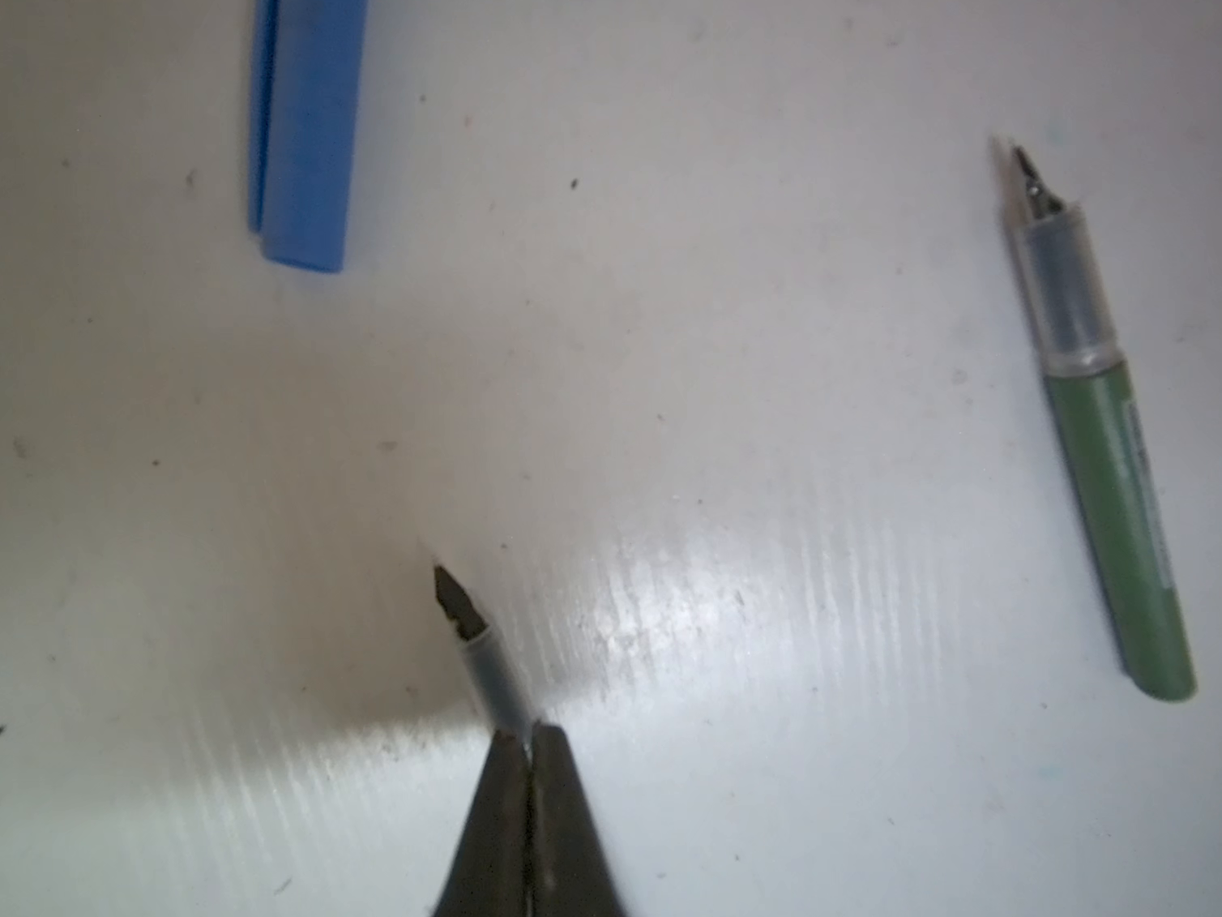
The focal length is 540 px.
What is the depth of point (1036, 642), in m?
0.13
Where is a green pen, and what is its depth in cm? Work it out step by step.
Pixel: (1079, 353)
Endpoints: (1037, 172), (1165, 700)
Span in the image = √((1165 - 1037)² + (700 - 172)²) = 543 px
Real span ≈ 11.5 cm
Depth = focal length · real span / span in the image = 540 · 11.5 / 543 = 11.4 cm
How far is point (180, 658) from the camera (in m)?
0.11
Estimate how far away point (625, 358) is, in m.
0.10
